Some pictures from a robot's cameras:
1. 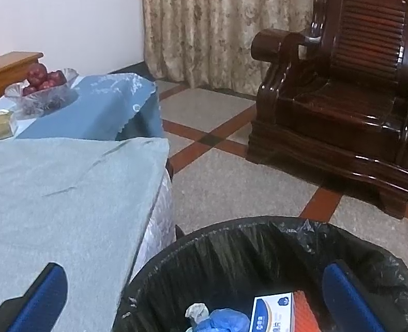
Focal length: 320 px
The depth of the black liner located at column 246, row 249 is 44.5 centimeters.
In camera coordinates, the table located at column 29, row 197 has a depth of 55.4 centimeters.
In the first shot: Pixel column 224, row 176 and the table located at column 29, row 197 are 102.4 centimeters apart.
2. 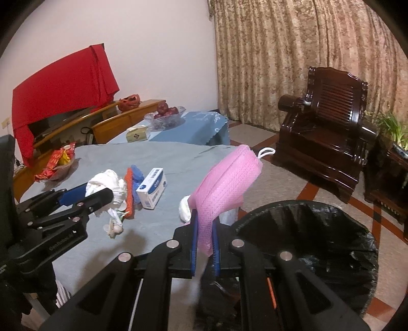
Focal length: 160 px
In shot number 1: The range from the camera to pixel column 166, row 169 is 61.9 centimeters.
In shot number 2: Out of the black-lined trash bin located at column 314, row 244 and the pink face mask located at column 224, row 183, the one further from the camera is the black-lined trash bin.
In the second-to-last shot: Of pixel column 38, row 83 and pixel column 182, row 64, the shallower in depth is pixel column 38, row 83.
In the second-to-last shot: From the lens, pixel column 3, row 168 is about 64.5 centimeters away.
